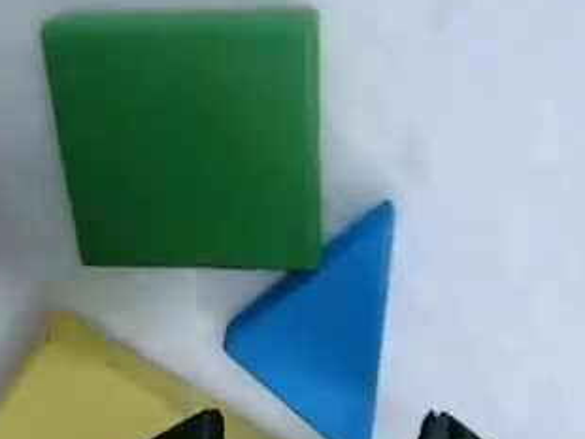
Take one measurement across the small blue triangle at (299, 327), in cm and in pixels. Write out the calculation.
Actual size ~ 2.5 cm
Edge pixels: (230, 320), (382, 336)
Apparent size = sqrt((382 - 230)**2 + (336 - 320)**2) = 153 px
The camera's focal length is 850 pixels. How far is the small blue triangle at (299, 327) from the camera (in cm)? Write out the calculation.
Distance from the camera = focal length * actual size / apparent size = 850 * 2.5 / 153 = 13.9 cm
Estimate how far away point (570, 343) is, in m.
0.135
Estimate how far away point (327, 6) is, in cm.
11.4
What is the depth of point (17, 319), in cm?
14.8
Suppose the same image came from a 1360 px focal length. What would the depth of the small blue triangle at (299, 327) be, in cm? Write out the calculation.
Distance from the camera = focal length * actual size / apparent size = 1360 * 2.5 / 153 = 22.2 cm
